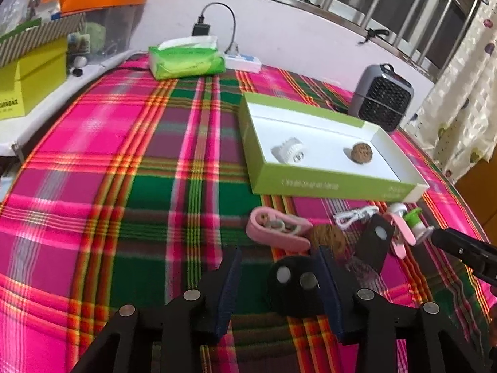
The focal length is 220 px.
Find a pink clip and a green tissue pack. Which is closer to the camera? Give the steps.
Pink clip: pixel (269, 226), depth ≈ 16.5 cm
Green tissue pack: pixel (191, 55), depth ≈ 32.4 cm
Compare the depths: 16.5 < 32.4
Answer: pink clip
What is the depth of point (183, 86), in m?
0.305
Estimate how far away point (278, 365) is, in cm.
10.3
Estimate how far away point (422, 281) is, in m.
0.183
